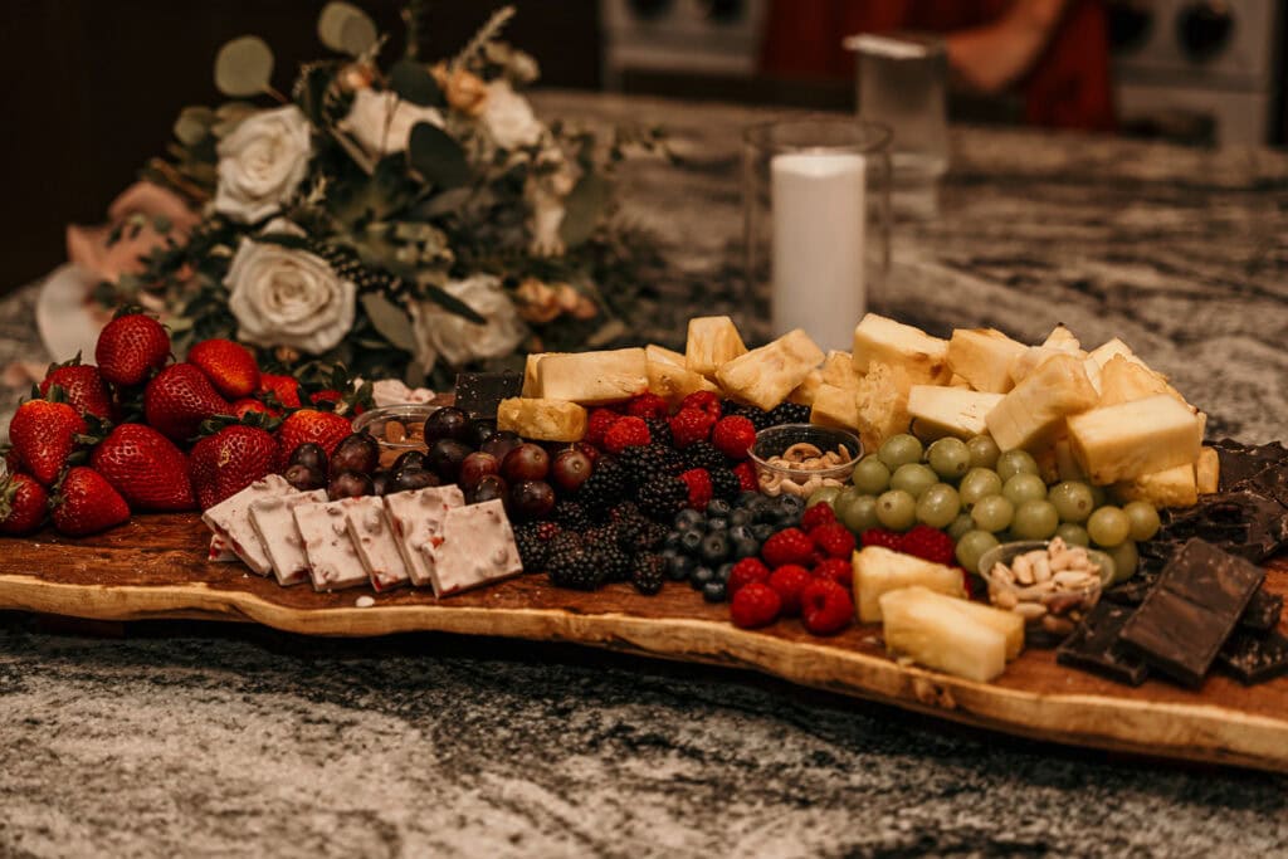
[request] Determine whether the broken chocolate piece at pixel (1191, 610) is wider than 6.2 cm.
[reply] no
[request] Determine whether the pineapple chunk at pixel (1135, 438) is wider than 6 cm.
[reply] no
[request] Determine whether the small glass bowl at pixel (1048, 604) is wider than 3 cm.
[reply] yes
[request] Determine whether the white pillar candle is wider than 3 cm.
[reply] yes
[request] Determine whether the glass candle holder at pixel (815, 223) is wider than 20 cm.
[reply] no
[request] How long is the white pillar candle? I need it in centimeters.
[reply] 13.5 cm
